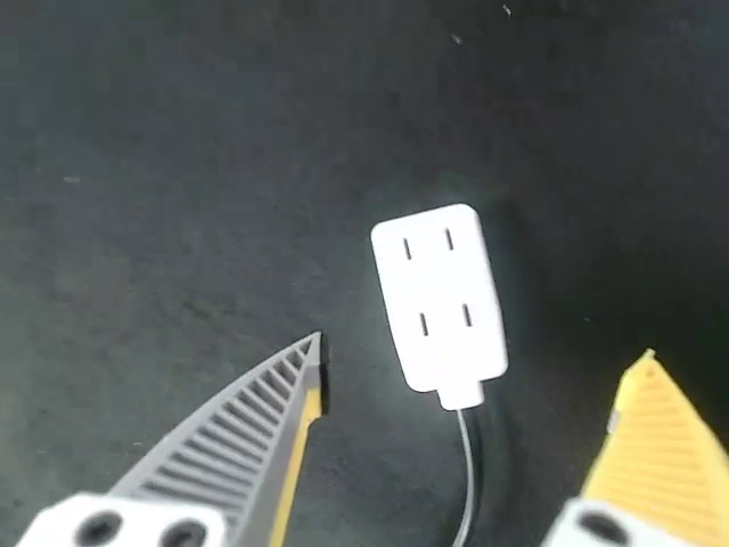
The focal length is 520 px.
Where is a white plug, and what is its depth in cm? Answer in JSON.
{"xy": [439, 291], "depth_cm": 14.4}
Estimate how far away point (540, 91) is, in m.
0.150
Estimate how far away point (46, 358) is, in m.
0.212
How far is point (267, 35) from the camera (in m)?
0.175
